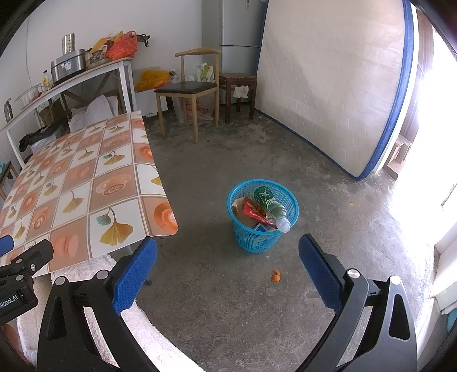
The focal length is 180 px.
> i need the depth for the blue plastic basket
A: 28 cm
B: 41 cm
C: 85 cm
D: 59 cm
D
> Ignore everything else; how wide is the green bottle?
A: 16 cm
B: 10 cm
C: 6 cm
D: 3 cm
C
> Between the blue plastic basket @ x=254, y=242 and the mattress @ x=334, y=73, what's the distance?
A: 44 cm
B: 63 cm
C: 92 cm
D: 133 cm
D
